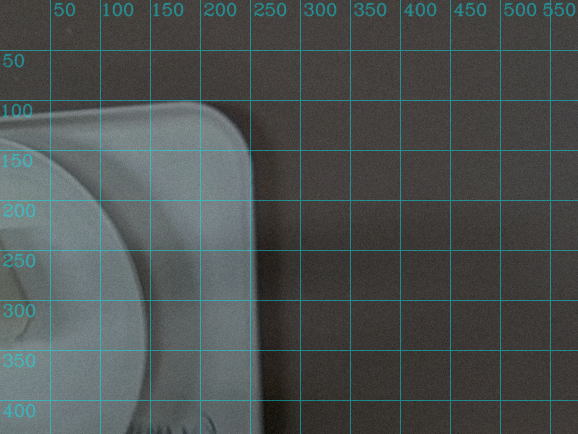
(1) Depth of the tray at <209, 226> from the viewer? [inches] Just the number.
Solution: 14.2
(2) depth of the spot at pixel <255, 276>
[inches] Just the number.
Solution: 14.0
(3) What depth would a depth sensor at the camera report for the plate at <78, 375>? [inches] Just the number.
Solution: 15.1
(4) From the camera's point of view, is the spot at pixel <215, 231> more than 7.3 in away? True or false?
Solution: True.
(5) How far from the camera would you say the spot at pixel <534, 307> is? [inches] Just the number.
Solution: 12.6
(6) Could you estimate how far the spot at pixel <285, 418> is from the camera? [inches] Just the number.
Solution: 14.0
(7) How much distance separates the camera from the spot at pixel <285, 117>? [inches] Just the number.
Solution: 13.9
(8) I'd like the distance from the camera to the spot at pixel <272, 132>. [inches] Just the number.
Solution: 14.0
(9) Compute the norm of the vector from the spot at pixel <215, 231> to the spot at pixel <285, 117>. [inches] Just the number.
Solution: 2.6
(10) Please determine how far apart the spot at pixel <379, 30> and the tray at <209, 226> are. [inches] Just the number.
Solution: 4.9
